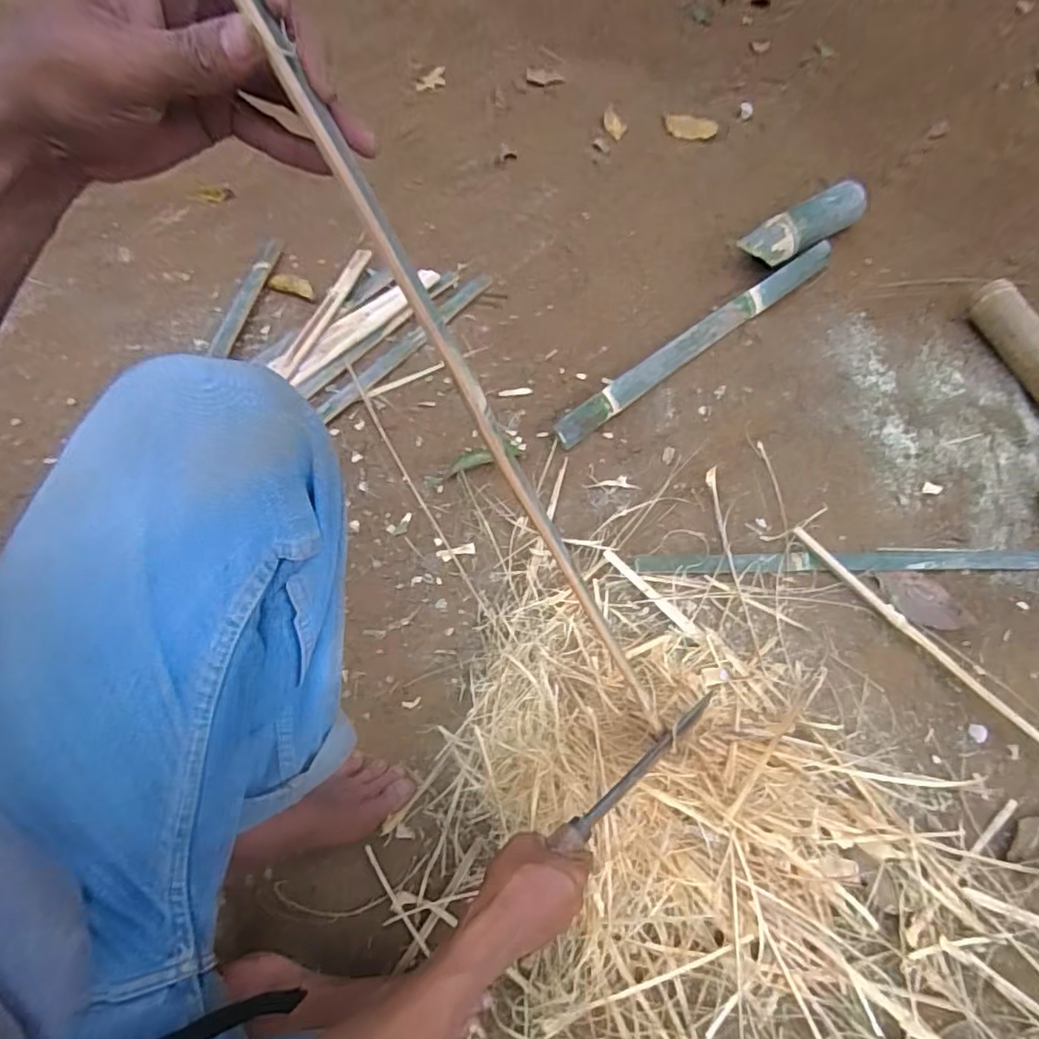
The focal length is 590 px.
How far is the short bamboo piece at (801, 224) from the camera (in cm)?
108.9
